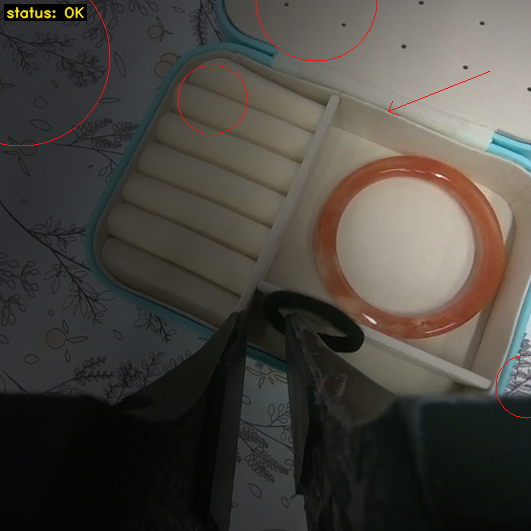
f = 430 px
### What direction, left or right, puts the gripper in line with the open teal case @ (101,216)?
Left

